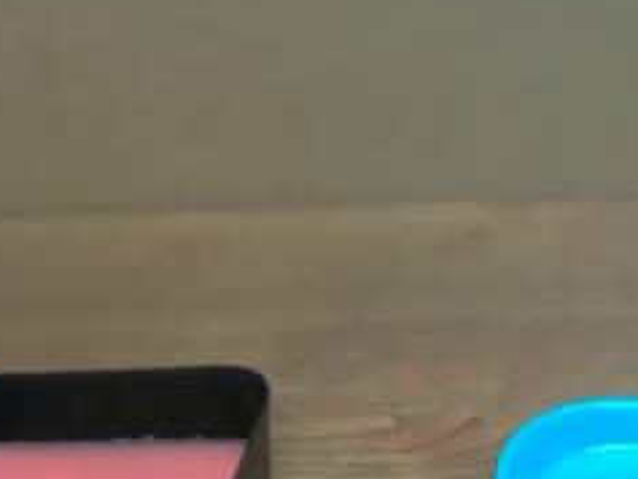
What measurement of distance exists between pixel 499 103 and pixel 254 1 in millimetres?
173

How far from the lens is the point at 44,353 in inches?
19.84

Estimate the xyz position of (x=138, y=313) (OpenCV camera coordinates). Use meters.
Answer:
(-0.104, 0.045, 0.531)

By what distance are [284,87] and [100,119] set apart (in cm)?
13.9

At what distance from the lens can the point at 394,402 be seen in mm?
408

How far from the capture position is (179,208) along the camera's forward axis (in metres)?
0.674

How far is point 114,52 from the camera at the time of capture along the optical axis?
63.5 cm

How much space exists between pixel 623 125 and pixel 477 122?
0.097 m

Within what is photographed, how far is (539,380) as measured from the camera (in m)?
0.405

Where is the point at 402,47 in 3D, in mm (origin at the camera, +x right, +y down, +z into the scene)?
(56, -125, 584)

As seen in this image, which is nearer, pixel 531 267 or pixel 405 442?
pixel 405 442

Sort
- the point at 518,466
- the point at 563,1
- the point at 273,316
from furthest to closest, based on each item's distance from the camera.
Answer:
1. the point at 563,1
2. the point at 273,316
3. the point at 518,466

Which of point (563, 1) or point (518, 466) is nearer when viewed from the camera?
point (518, 466)

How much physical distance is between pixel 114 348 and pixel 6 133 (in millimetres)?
259

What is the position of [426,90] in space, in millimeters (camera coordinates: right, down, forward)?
(74, -99, 592)

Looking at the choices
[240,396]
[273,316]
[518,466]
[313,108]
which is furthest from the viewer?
[313,108]

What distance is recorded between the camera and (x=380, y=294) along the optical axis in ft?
1.664

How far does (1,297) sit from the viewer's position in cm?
57.7

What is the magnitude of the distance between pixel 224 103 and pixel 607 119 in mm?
261

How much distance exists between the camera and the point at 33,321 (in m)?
0.540

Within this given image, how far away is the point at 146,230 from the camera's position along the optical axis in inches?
25.20

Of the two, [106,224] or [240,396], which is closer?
[240,396]

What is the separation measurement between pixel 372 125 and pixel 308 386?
0.780ft
